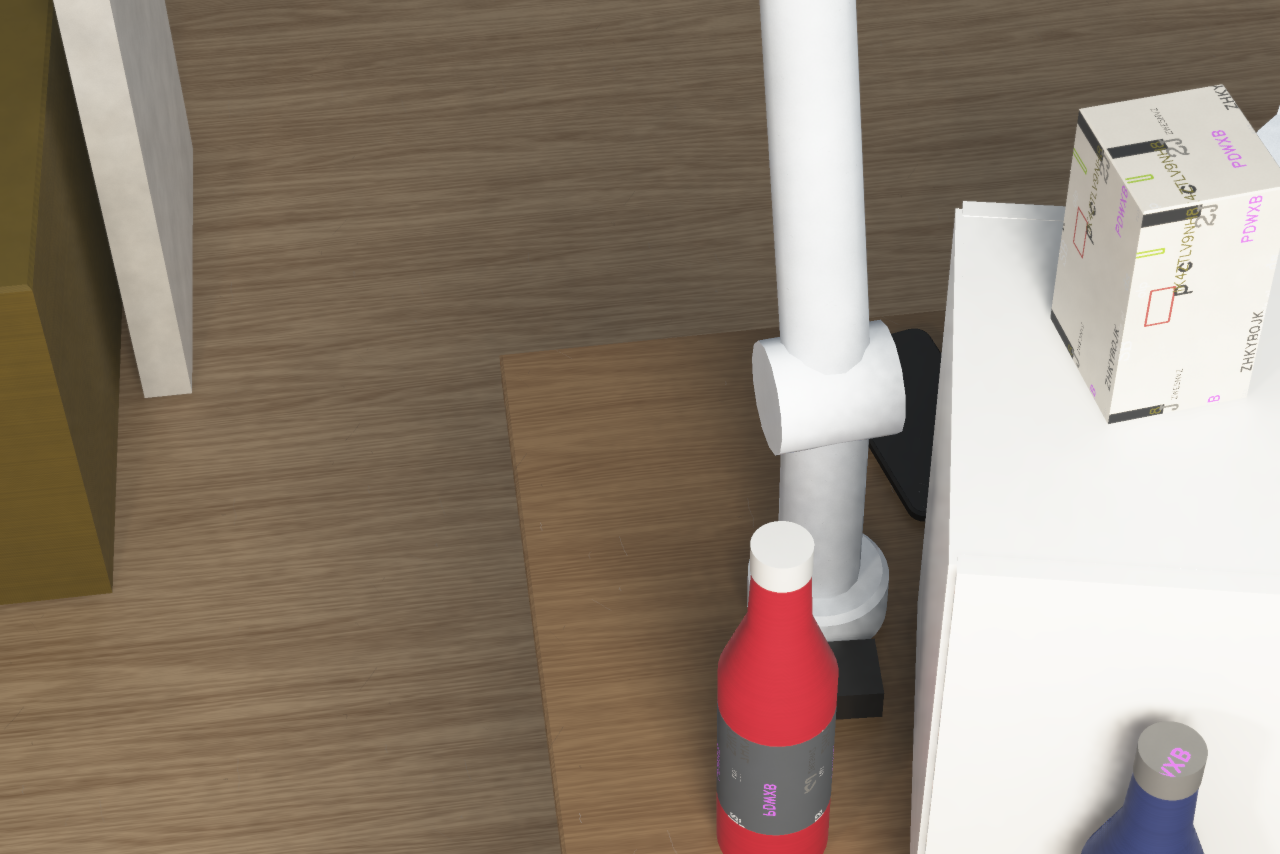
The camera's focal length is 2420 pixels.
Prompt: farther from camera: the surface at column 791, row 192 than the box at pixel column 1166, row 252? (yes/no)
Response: Yes.

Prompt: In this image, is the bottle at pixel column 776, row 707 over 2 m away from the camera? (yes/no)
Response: No.

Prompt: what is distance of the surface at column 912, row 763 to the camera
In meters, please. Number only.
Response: 1.33

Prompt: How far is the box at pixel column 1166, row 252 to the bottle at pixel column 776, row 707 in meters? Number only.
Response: 0.30

